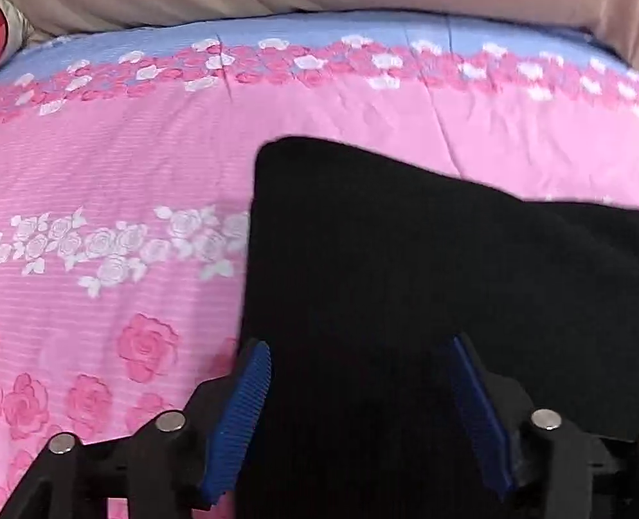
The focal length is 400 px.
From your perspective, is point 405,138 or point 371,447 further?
point 405,138

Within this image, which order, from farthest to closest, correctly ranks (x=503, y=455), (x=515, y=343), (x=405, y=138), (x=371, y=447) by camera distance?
1. (x=405, y=138)
2. (x=515, y=343)
3. (x=371, y=447)
4. (x=503, y=455)

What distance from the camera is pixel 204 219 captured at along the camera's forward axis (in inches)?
10.26

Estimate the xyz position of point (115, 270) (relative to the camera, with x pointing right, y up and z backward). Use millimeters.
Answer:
(-135, -8, -234)

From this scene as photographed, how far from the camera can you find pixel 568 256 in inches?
7.95

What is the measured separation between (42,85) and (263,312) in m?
0.498

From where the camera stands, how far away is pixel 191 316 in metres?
0.216

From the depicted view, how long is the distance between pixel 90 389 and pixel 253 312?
10.8 cm

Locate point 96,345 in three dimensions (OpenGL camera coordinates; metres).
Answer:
(-0.132, -0.051, -0.201)

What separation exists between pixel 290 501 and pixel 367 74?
40.4 cm

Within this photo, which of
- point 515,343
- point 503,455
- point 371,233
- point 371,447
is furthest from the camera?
point 371,233

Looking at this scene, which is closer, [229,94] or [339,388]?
[339,388]

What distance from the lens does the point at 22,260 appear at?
0.235 m

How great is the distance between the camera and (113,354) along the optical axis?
0.198 meters

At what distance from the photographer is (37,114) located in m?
0.362

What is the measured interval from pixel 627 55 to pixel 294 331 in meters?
0.728

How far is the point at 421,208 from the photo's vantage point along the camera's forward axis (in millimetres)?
220

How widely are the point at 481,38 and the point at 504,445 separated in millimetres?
567

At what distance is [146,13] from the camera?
467mm

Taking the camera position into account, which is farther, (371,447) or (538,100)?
(538,100)

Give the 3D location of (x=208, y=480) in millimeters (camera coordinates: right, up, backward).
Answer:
(-23, -44, -68)

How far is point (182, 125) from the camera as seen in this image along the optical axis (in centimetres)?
33.2

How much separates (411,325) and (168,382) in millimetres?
130
